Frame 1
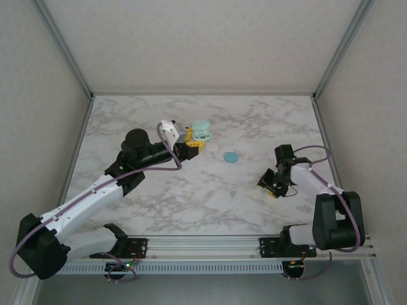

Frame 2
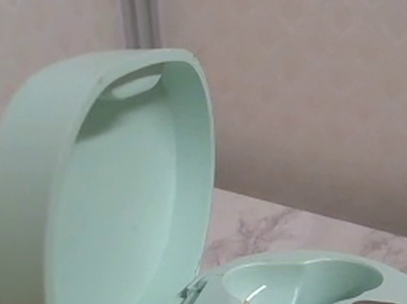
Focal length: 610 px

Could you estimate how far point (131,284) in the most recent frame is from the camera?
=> The z-distance from the camera to point (131,284) in the most recent frame is 0.092 meters.
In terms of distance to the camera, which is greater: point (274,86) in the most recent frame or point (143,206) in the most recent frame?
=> Of the two, point (274,86) in the most recent frame and point (143,206) in the most recent frame, the farther is point (274,86) in the most recent frame.
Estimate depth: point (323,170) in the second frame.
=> The distance from the camera to point (323,170) in the second frame is 0.801 meters.
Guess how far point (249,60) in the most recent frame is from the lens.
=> The z-distance from the camera to point (249,60) in the most recent frame is 0.803 meters.
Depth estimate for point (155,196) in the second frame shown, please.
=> Along the camera's viewing axis, point (155,196) in the second frame shown is 0.101 meters out.
